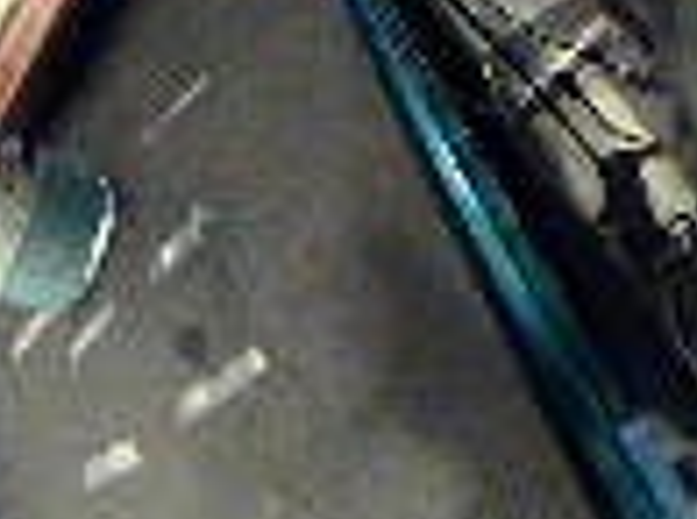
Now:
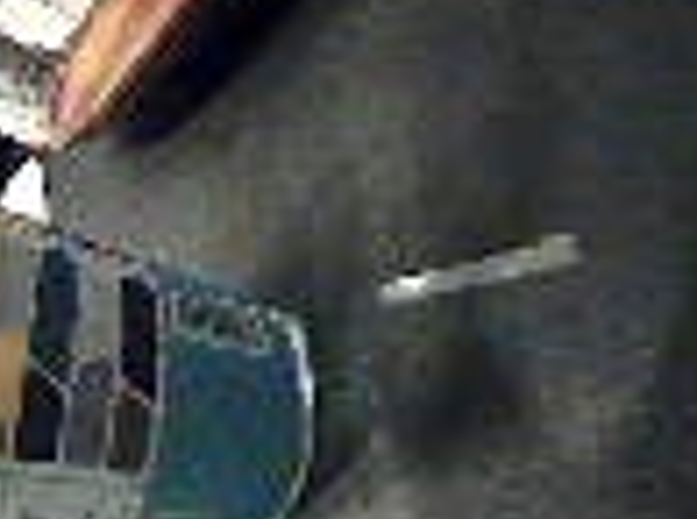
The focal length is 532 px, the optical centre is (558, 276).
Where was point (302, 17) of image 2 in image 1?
[103, 50]
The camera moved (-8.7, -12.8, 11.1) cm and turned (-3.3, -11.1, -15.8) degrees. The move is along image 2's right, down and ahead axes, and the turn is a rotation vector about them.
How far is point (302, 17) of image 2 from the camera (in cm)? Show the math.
In image 1: (103, 50)
Lens distortion: too large to triangulate
Estimated depth ≈ 19.0 cm
